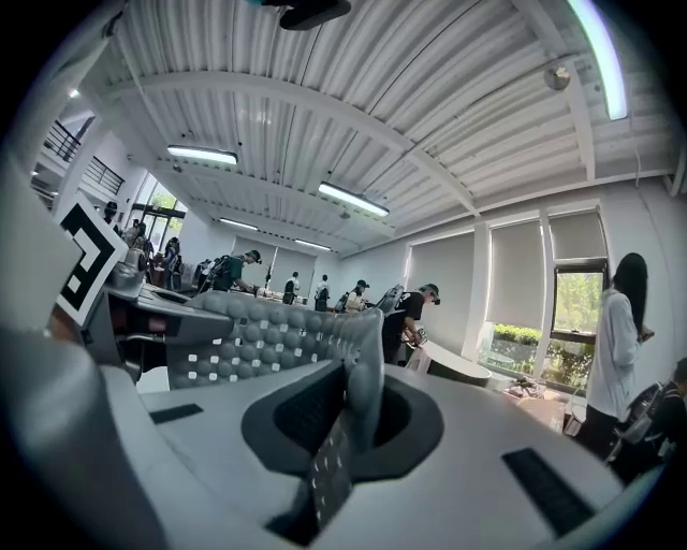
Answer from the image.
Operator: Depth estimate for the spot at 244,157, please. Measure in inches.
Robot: 78.6 in
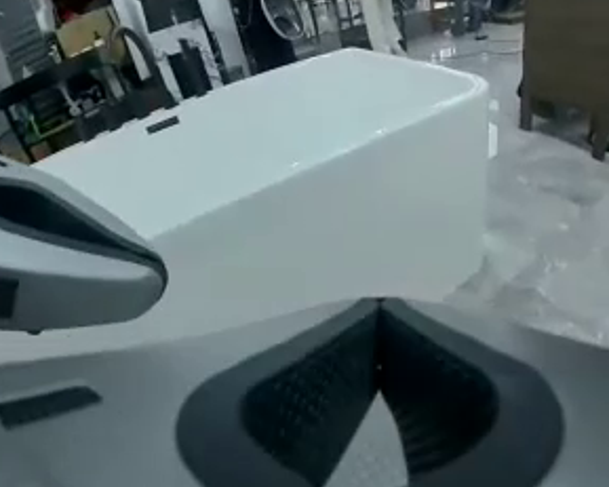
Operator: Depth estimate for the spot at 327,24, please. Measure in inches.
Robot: 118.1 in
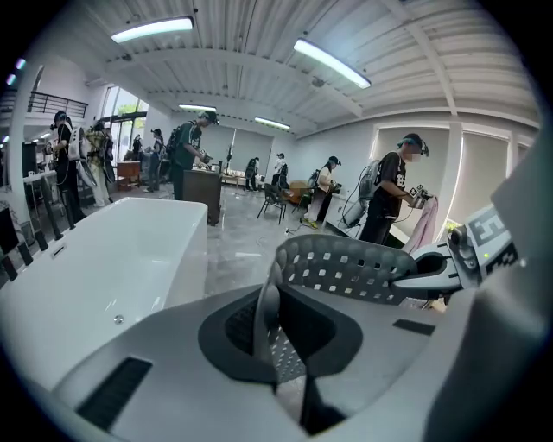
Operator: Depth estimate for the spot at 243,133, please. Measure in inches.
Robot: 182.0 in
